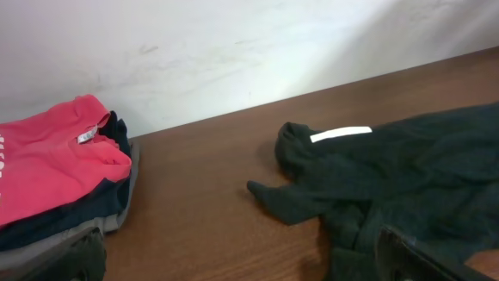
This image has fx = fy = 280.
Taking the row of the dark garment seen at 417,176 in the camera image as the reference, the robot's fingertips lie below it.
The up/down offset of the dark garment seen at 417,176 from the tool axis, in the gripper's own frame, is 114 millimeters down.
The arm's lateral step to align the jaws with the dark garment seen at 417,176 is 214 millimeters right.
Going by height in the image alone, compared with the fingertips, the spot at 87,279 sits lower.
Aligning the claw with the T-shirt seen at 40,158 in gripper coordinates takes 268 millimeters left and 109 millimeters down.
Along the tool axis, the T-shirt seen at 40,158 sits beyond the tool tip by 250 millimeters.
